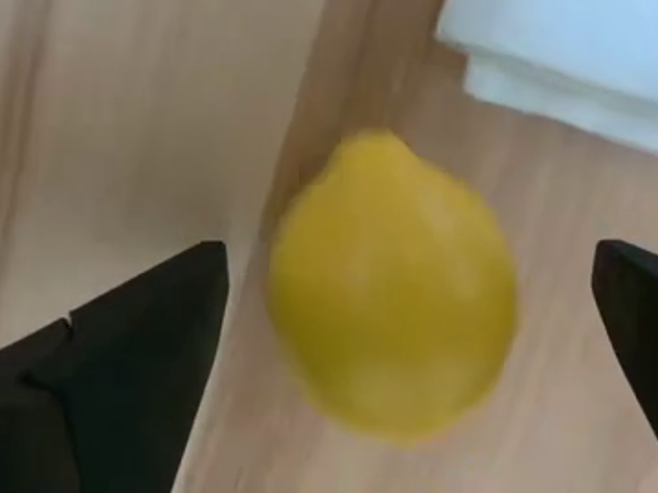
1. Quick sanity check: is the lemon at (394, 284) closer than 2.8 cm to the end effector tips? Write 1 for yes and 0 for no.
1
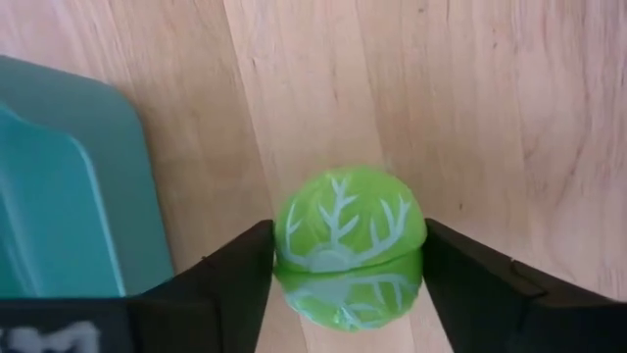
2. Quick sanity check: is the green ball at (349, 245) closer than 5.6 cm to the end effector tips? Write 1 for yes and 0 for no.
1
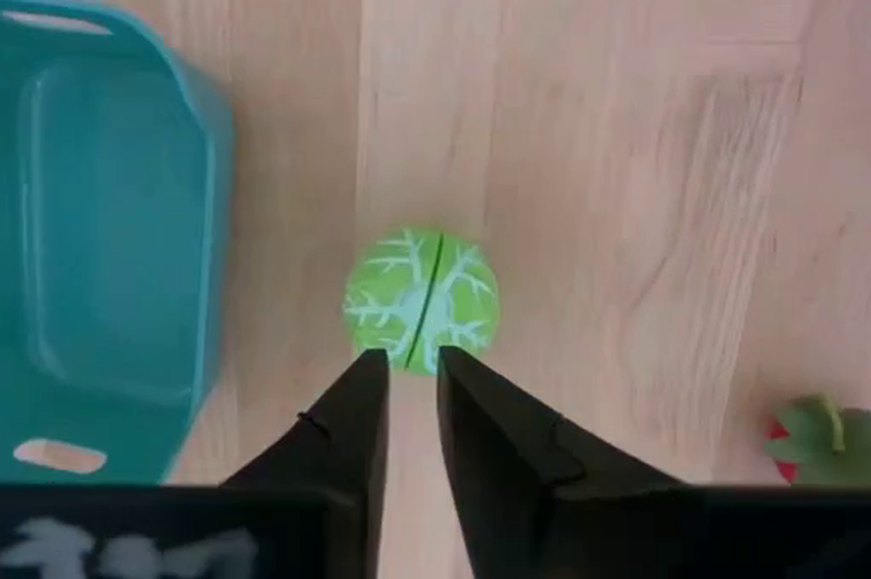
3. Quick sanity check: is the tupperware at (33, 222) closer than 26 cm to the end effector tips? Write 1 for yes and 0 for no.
1
